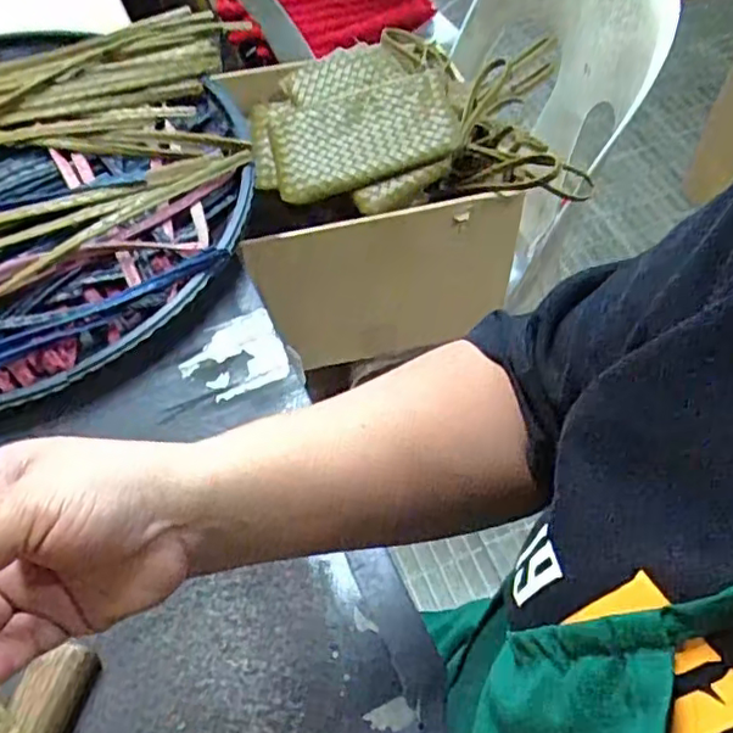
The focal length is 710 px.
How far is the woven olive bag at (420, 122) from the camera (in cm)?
81.5
